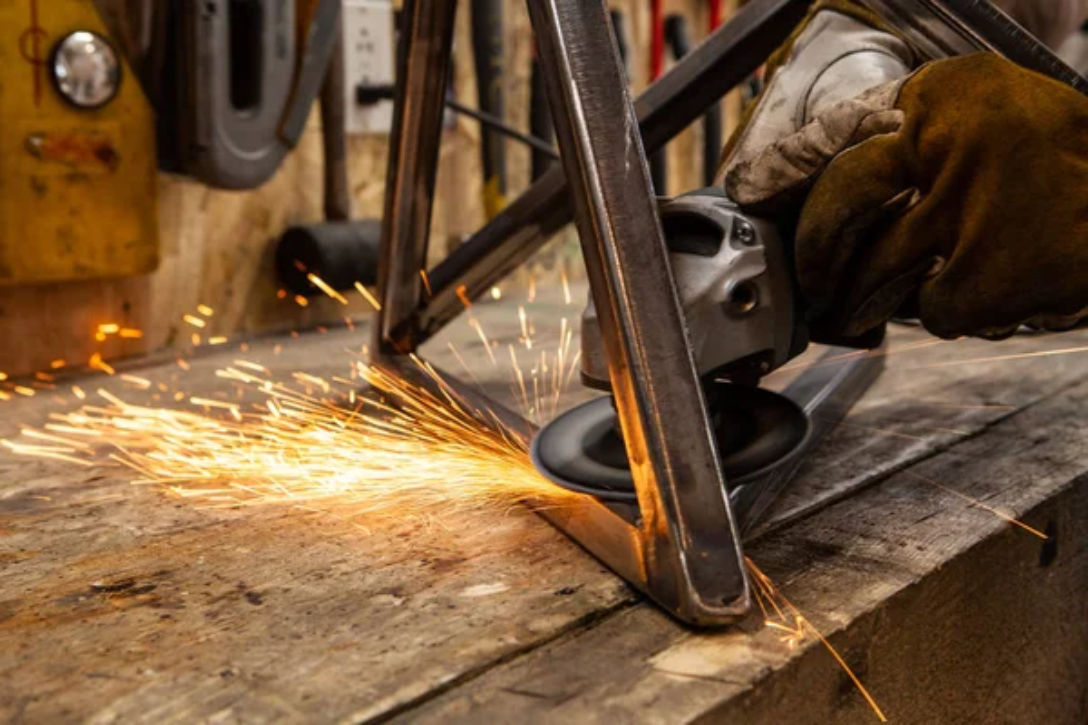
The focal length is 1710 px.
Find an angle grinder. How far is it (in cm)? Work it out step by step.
Position in the image: (720, 345)
Edge pixels: (608, 497), (778, 232)
Size in the image = √((778 - 608)² + (497 - 232)²) = 315 px
True size ≈ 14.1 cm
Distance = focal length × true size / size in the image = 1710 × 14.1 / 315 = 76.5 cm
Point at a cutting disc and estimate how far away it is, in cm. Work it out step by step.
Position in the image: (735, 430)
Edge pixels: (535, 459), (807, 423)
Size in the image = √((807 - 535)² + (459 - 423)²) = 274 px
True size ≈ 12.7 cm
Distance = focal length × true size / size in the image = 1710 × 12.7 / 274 = 79.3 cm
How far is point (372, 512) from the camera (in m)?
0.791
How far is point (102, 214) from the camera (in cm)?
105.9
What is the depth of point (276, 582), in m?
0.715
